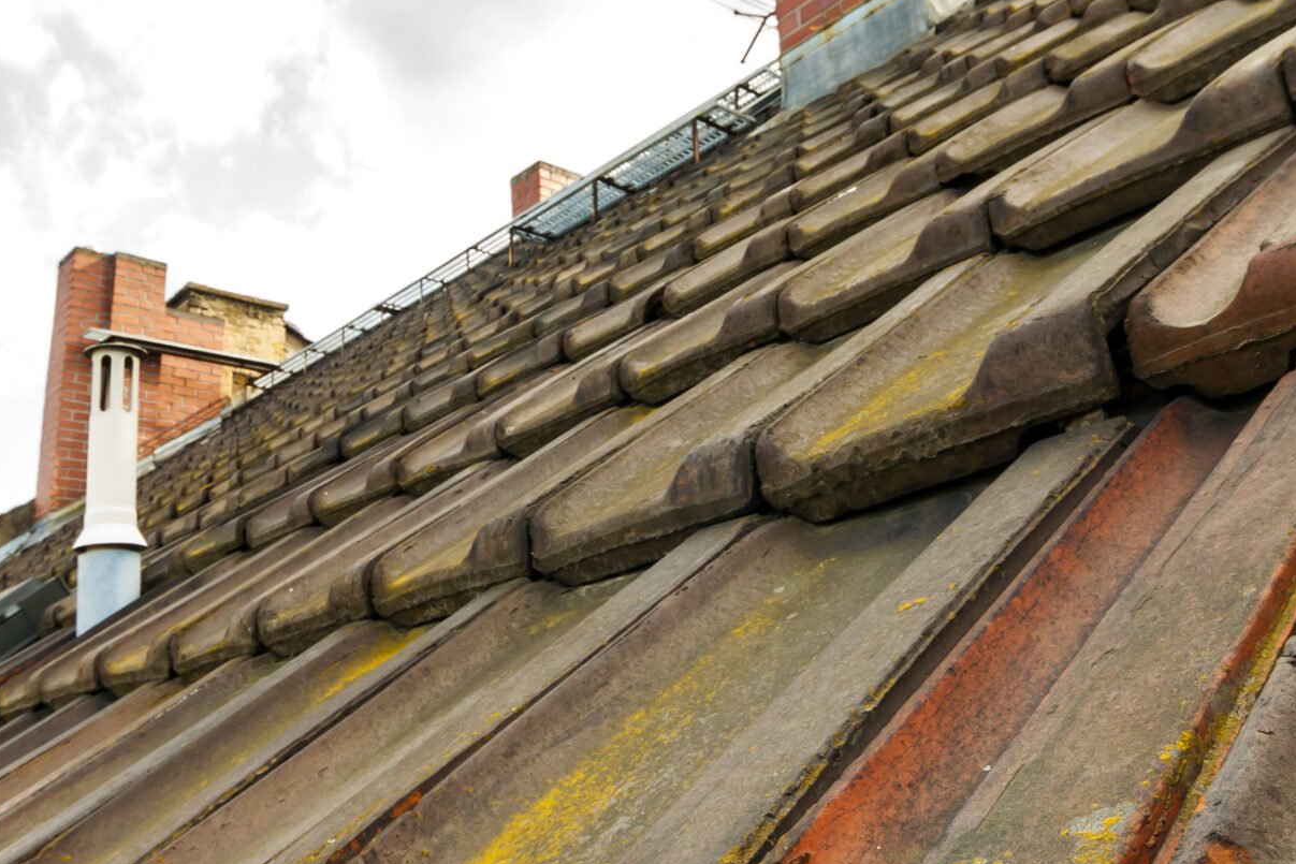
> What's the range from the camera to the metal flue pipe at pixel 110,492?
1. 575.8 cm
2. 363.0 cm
2.
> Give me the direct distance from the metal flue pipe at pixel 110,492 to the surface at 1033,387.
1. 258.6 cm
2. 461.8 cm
1.
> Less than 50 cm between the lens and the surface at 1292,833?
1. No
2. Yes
1.
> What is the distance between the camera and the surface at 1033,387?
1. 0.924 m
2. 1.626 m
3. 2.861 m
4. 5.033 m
2.
